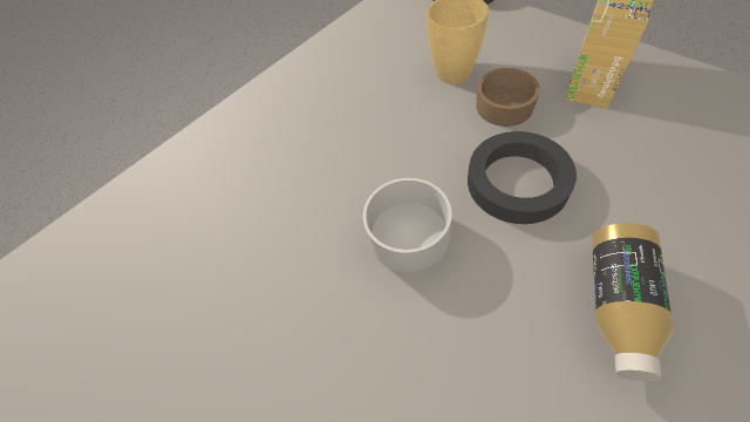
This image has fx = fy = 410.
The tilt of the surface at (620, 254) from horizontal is 31 deg.
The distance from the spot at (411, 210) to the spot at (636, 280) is 21.6 centimeters.
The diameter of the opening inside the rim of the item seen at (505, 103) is 6.4 centimeters.
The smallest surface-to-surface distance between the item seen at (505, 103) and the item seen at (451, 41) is 2.5 centimeters.
